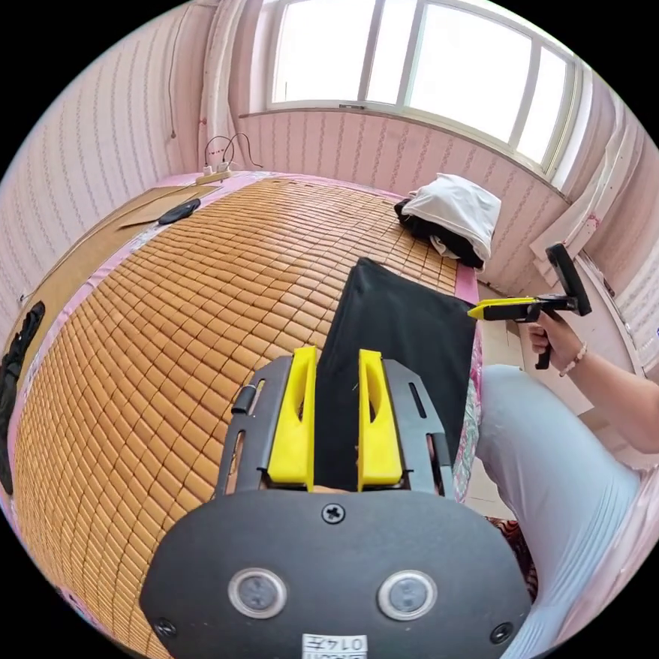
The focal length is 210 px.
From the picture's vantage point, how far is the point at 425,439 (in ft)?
0.215

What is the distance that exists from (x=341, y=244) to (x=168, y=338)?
0.378 m

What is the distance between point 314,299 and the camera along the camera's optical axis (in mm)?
333

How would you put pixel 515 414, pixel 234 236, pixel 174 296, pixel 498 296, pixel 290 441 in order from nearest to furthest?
1. pixel 290 441
2. pixel 515 414
3. pixel 174 296
4. pixel 234 236
5. pixel 498 296

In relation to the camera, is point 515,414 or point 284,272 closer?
point 515,414

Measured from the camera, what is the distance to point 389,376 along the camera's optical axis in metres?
0.095

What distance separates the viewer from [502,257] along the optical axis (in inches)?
42.84

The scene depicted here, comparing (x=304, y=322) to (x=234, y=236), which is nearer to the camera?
(x=304, y=322)

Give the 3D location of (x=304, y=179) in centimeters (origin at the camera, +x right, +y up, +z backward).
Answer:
(-11.2, 63.2, -76.9)

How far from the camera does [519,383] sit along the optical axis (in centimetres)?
22.7

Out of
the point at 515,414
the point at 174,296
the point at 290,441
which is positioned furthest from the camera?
the point at 174,296

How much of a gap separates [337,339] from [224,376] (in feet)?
0.513

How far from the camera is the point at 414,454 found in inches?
2.37

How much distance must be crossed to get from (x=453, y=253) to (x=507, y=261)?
44.99 inches

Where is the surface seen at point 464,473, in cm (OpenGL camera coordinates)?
(17.4, -18.4, -19.7)

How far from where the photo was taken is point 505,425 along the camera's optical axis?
0.699ft

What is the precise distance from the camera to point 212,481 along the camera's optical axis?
0.171 m

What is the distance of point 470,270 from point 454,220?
0.423 feet

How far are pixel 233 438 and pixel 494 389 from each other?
1.142ft

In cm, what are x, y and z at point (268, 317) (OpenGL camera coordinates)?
(-9.0, 1.8, -30.6)

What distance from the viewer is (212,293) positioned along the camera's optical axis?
337mm

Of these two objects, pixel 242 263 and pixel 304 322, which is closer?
pixel 304 322

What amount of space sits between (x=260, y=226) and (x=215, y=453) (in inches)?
19.59
